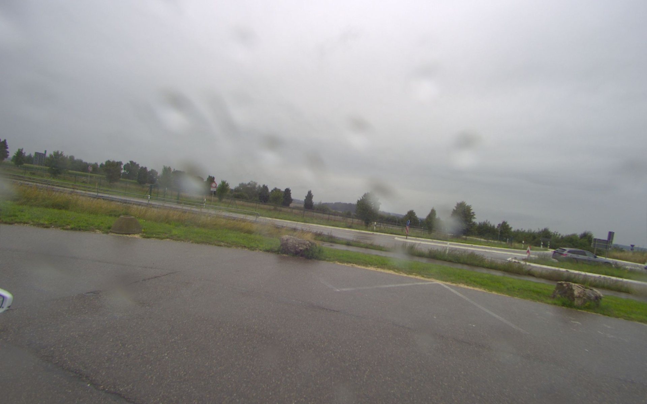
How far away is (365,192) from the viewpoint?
43.2m

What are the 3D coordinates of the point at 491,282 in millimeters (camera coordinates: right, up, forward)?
(4355, -1811, 8714)

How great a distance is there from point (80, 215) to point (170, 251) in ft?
15.5

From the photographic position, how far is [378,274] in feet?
25.3

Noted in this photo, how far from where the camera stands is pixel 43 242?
6549mm

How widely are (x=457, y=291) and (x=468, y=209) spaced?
46.2 m

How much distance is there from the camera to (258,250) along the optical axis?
9.03 meters

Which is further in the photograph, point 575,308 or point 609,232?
point 609,232

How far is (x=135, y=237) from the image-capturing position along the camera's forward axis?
8530 millimetres

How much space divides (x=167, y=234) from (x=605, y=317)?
10.5 m

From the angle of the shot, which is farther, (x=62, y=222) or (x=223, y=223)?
(x=223, y=223)

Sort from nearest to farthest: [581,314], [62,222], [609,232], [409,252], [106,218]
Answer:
1. [581,314]
2. [62,222]
3. [106,218]
4. [409,252]
5. [609,232]

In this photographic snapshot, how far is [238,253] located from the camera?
833 centimetres

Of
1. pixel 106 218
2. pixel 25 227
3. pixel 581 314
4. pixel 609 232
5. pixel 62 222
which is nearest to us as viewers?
pixel 581 314

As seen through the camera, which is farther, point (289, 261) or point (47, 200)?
point (47, 200)

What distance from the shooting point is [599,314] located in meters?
6.87

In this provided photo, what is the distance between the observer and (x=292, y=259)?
8.50m

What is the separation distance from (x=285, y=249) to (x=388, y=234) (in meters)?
31.4

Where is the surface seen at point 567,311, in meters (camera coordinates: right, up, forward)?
(4.91, -1.95, 6.71)

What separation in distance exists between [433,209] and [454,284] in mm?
58788

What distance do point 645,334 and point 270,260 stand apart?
7.11 metres

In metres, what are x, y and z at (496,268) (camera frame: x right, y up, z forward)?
(10.33, -3.33, 20.04)

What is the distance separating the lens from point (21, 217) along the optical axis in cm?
839
